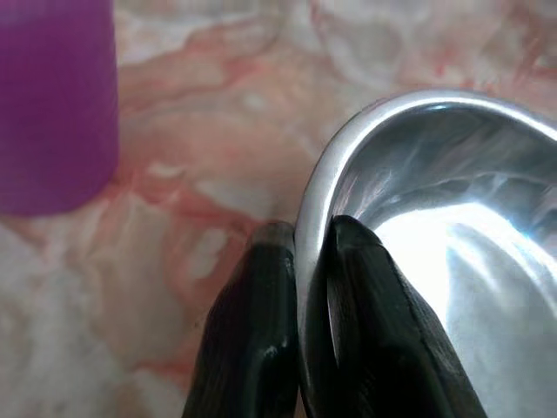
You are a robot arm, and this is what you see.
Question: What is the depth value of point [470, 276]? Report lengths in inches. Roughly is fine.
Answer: 6

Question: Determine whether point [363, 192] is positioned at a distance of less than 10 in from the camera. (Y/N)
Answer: Y

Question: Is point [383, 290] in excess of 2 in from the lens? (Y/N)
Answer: Y

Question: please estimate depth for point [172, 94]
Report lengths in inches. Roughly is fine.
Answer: 7

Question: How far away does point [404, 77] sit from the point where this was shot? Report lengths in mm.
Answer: 243

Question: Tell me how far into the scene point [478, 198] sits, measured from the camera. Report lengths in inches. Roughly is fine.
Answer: 6

